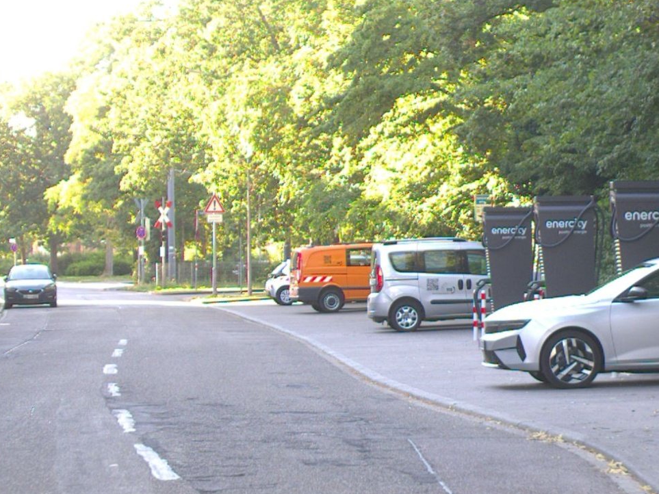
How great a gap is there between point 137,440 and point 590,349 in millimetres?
8197

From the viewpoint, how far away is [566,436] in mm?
19819

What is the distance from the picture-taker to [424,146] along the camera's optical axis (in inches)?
2565

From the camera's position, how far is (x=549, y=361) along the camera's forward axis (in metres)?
26.0

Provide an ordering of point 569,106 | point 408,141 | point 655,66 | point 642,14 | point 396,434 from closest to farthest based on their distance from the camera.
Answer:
point 396,434 < point 655,66 < point 642,14 < point 569,106 < point 408,141

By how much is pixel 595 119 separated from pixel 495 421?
2154 centimetres

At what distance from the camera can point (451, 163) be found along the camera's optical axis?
217 ft

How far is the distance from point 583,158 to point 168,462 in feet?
98.5

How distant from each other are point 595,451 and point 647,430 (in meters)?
1.45

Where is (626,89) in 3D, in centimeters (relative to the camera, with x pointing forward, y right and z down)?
(4331, 549, -289)

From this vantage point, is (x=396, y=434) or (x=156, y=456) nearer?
(x=156, y=456)

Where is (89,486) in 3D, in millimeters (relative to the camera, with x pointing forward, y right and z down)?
(15305, -1564, 1552)

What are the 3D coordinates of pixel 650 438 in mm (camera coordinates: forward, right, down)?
(18680, 2566, 1524)

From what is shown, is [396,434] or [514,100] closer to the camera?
[396,434]

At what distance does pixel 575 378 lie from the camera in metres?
26.0

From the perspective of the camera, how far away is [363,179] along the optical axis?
250 feet

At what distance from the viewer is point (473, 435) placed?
20.0 metres

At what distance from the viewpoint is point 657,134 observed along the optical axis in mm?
41757

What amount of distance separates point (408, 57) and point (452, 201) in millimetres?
8937

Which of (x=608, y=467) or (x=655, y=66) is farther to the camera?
(x=655, y=66)

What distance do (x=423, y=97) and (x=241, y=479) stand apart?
4882 cm

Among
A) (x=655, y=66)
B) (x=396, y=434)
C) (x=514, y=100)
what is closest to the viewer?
(x=396, y=434)

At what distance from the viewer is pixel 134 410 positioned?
22.8 meters
